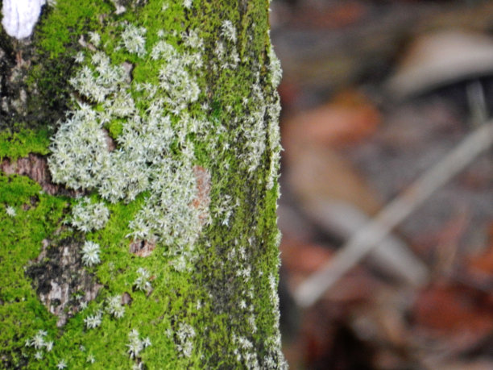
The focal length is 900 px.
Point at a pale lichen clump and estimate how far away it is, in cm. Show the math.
Position in the image: (137, 139)
Opposite edges: (124, 23), (148, 239)
Span in pixels = √((148 − 124)² + (239 − 23)²) = 217 px
Real span ≈ 8.5 cm
Depth = focal length × real span / span in pixels = 900 × 8.5 / 217 = 35.3 cm
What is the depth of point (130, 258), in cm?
35.6
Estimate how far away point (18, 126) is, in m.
0.332
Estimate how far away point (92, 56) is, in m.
0.340
